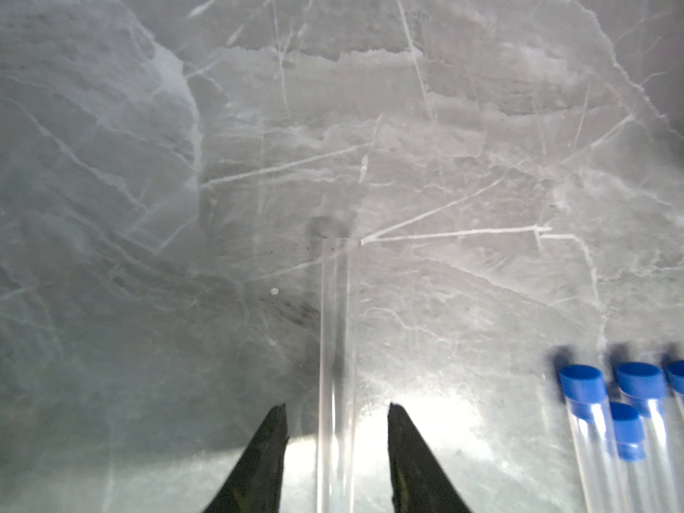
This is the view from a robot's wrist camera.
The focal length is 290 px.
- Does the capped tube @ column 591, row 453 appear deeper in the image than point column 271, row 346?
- yes
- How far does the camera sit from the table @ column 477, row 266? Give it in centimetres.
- 12.7 centimetres
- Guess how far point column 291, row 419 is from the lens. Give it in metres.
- 0.114 metres
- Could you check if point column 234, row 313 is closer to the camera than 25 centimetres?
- yes
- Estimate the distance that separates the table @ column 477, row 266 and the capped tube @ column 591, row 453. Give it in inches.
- 4.0 inches
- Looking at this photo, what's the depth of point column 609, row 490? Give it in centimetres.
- 13.7 centimetres
